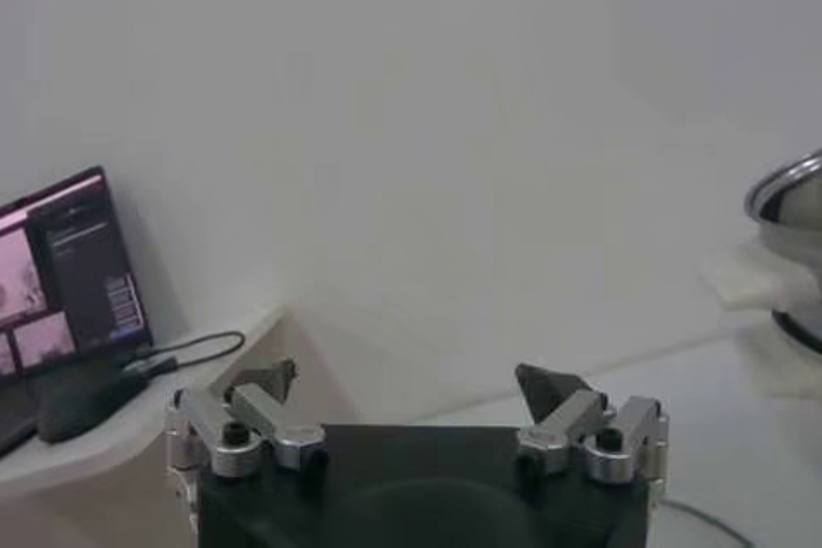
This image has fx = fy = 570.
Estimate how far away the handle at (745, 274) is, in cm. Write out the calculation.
True size ≈ 6.1 cm
Opposite edges: (702, 273), (814, 277)
Size in the image = √((814 - 702)² + (277 - 273)²) = 112 px
Depth = focal length × true size / size in the image = 570 × 6.1 / 112 = 31.0 cm
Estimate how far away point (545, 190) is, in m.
0.69
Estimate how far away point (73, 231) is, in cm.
80.2
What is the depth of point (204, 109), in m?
0.77
